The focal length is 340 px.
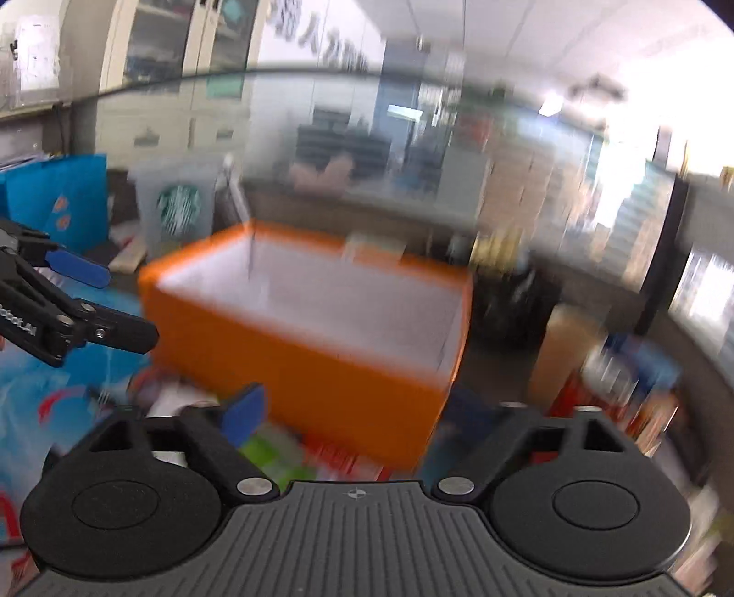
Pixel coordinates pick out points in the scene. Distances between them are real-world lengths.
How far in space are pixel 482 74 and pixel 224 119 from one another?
15.839 feet

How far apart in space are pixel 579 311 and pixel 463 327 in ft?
0.899

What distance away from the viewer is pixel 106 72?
614 mm

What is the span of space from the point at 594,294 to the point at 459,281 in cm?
29.4

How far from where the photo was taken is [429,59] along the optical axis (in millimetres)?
3897

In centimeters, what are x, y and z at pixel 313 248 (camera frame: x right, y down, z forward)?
(-5.1, -7.1, 41.9)

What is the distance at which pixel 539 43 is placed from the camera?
102.94 inches

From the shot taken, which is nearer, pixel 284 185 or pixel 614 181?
pixel 614 181

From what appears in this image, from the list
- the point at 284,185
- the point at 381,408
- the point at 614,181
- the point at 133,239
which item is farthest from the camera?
the point at 133,239

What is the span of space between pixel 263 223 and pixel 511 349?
470 mm

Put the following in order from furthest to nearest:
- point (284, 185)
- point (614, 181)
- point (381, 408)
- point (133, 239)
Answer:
point (133, 239)
point (284, 185)
point (614, 181)
point (381, 408)

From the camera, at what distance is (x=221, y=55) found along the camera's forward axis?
1.067 meters

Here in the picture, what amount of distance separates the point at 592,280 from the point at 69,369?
74.1 centimetres

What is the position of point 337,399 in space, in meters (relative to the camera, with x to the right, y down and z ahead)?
(-0.012, 0.067, 0.239)

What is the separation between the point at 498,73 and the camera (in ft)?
12.203

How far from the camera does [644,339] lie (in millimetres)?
437

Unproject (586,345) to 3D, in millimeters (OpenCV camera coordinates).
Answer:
(257, 45, 316)

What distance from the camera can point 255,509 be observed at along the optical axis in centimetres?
4.7

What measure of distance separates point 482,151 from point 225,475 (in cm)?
52.0

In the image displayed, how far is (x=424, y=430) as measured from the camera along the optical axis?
226 millimetres

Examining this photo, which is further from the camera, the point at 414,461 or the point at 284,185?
the point at 284,185

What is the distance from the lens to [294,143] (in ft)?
1.748
